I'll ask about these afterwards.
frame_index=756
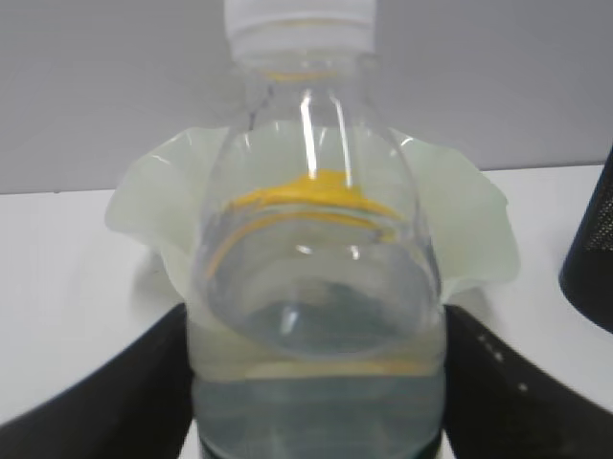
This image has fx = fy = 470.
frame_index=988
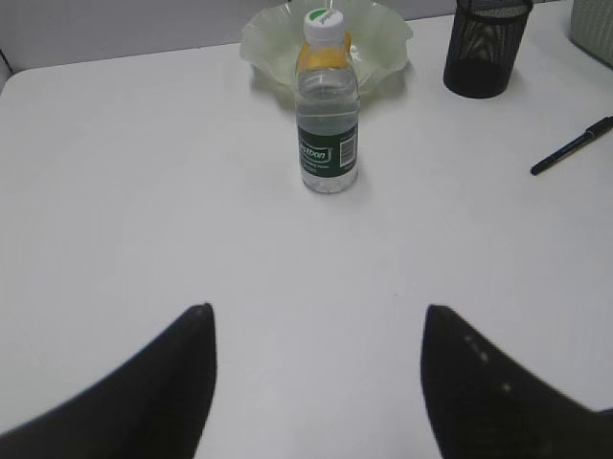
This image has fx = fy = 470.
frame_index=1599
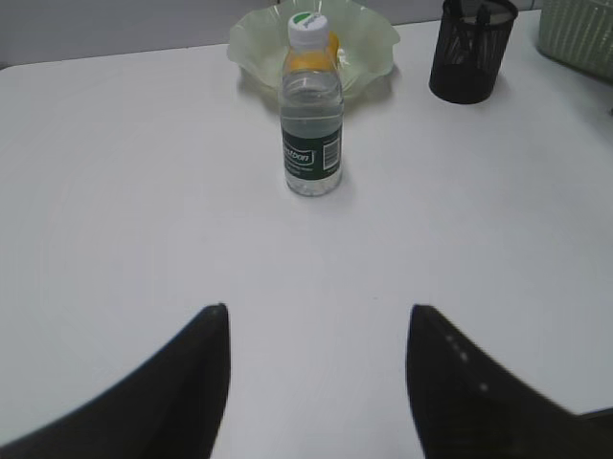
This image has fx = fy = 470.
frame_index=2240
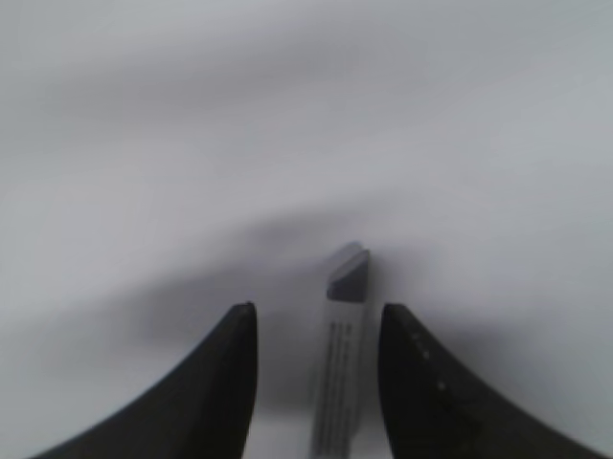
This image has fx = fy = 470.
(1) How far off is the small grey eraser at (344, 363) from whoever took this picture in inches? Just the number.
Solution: 4.8
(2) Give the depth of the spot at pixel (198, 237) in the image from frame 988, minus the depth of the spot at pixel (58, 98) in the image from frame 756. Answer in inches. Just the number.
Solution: 5.5
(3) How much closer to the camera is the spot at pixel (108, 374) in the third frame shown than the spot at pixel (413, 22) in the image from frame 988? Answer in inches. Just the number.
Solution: 13.5
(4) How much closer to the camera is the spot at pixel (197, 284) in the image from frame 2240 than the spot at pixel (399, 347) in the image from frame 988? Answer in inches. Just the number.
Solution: 9.1
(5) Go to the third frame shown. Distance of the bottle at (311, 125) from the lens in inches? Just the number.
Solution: 16.2
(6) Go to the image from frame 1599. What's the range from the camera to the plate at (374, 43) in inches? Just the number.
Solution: 23.9
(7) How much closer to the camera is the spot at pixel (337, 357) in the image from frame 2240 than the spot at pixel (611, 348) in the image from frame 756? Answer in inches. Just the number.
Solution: 4.9
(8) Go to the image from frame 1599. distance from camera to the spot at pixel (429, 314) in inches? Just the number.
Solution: 4.3
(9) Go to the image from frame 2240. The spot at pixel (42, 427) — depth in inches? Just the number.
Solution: 5.5
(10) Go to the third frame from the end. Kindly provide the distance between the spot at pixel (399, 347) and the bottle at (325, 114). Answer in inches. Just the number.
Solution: 7.9
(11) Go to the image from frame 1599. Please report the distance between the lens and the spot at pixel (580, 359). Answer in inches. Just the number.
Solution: 14.2
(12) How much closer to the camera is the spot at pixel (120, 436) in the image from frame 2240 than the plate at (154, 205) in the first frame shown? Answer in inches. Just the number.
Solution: 7.7
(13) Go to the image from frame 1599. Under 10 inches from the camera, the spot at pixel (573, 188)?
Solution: no
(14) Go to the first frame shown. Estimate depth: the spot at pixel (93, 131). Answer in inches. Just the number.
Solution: 12.9
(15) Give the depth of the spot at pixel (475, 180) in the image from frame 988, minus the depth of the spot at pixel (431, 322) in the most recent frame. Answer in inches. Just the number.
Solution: 13.7
